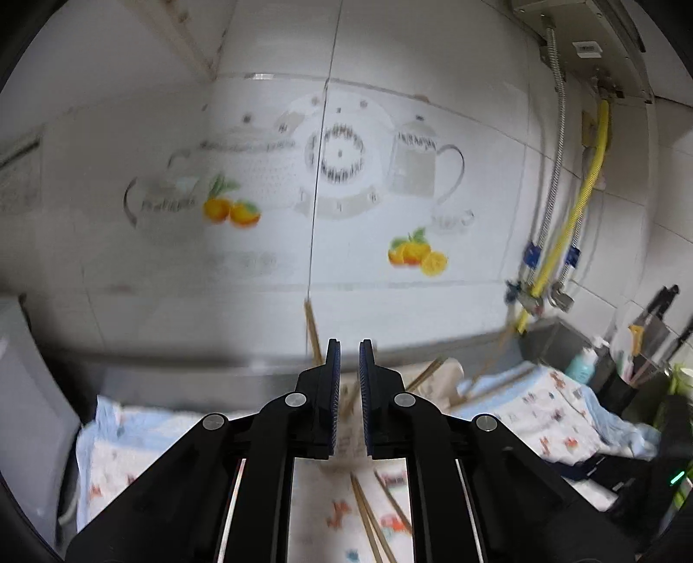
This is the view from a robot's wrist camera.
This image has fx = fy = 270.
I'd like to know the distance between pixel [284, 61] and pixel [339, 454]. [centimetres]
About 46.2 centimetres.
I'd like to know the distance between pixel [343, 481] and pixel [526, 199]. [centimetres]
About 52.5 centimetres.
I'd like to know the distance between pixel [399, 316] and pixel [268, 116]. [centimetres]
About 31.9 centimetres.
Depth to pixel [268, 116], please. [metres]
Somewhere near 0.233 metres.
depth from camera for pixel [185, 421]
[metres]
0.301 metres.
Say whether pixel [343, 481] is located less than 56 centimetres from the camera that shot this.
Yes
